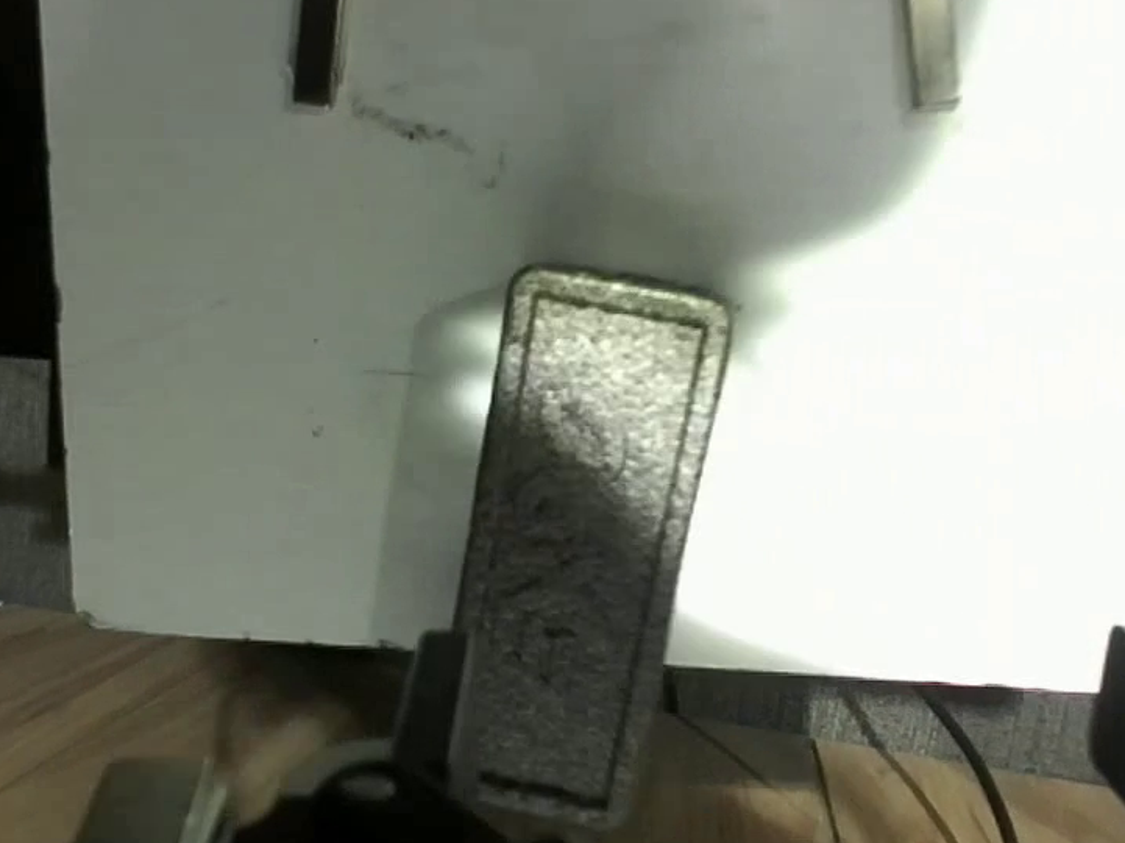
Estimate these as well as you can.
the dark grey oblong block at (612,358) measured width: 4.8 cm
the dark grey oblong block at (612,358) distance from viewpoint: 24.7 cm
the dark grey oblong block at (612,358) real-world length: 12.3 cm
